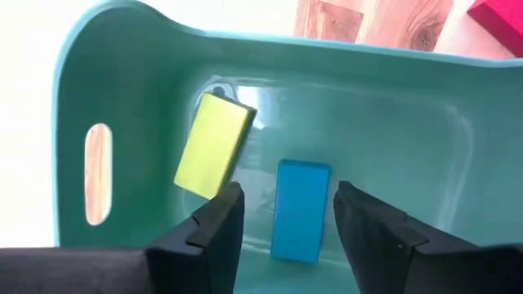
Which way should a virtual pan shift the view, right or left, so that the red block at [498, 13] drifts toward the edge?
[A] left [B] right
A
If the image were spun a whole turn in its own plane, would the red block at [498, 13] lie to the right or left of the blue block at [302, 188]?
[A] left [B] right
B
